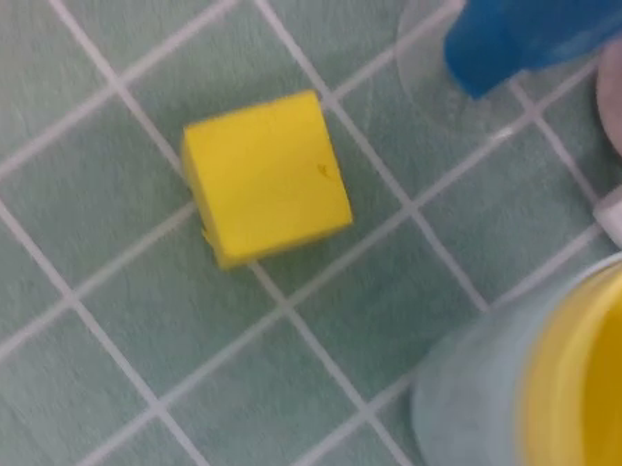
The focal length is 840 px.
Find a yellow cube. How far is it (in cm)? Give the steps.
Pixel: (261, 169)
Endpoints: (243, 109), (286, 247)
Span in pixels = √((286 - 243)² + (247 - 109)²) = 145 px
Actual span ≈ 3.9 cm
Depth = focal length · actual span / span in pixels = 840 · 3.9 / 145 = 22.6 cm
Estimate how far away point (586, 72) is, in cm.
27.2
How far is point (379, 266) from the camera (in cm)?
26.3
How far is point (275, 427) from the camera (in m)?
0.257
